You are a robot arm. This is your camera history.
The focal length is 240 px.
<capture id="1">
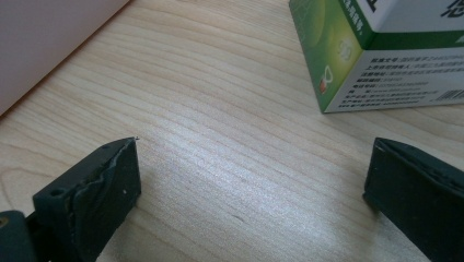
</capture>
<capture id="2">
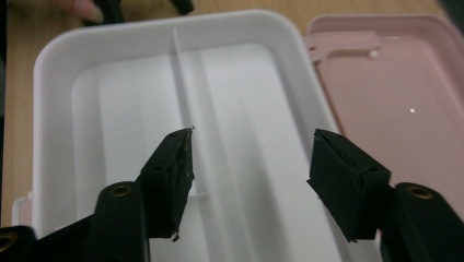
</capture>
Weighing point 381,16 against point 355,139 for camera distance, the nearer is point 355,139.
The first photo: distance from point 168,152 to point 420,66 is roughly 104 mm
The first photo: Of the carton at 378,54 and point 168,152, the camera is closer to the carton at 378,54.
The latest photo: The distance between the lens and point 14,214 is 221 mm.
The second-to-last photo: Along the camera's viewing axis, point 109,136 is 110 mm out.
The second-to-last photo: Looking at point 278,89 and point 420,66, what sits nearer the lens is point 420,66.
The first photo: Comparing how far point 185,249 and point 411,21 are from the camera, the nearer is point 411,21.
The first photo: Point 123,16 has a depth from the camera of 146 mm.
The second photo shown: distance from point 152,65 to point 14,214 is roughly 190 mm
